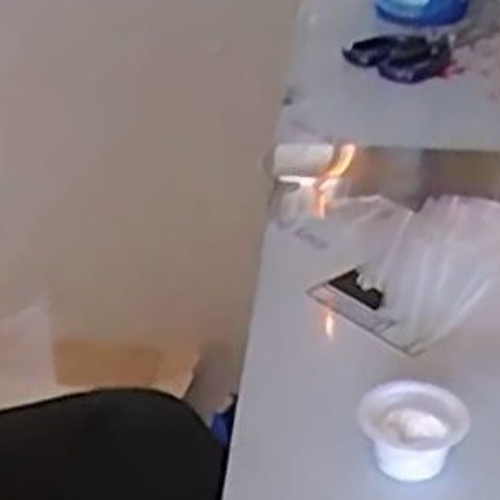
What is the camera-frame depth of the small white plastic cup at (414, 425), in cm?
57.2
